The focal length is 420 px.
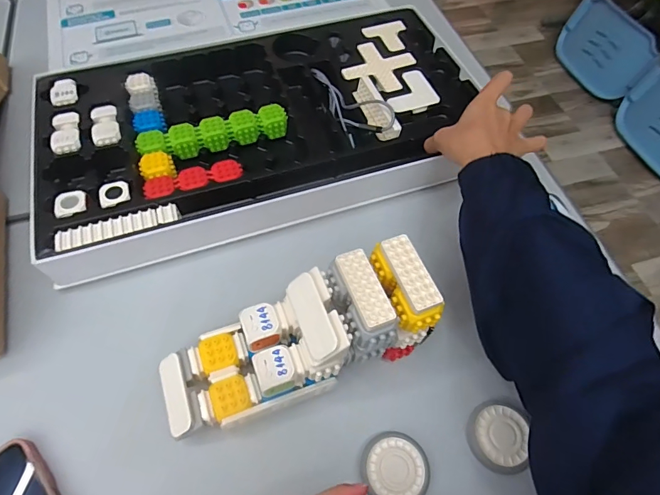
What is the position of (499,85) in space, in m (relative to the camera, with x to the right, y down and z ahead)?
(0.180, -0.172, 0.445)

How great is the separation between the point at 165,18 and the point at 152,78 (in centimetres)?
19.2

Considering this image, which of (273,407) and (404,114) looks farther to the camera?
(404,114)

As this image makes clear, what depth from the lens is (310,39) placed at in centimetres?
60.6

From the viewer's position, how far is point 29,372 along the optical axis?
402 mm

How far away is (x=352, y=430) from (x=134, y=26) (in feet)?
2.215

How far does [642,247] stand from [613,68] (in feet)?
2.172

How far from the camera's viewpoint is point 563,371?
0.270 meters

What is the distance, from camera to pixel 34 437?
0.377 metres

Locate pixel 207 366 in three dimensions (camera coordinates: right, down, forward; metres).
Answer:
(-0.108, 0.104, 0.364)

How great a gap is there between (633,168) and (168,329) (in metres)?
1.508

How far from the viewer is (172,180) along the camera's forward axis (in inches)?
18.30

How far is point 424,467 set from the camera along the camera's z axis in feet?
1.187

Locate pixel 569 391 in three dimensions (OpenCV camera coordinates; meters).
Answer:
(0.148, 0.089, 0.261)

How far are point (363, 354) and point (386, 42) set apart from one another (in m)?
0.451

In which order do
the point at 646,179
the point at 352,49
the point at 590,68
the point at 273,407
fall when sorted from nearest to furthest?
the point at 273,407, the point at 352,49, the point at 646,179, the point at 590,68

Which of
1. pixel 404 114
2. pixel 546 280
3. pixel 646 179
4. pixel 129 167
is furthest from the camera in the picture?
pixel 646 179

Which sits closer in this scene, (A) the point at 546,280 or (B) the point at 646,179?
(A) the point at 546,280

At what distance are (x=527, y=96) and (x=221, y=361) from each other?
5.583ft

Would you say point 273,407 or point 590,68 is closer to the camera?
point 273,407

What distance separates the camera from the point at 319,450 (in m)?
0.371

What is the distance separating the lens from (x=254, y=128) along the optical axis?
52.1cm

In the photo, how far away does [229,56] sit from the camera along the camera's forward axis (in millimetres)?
587
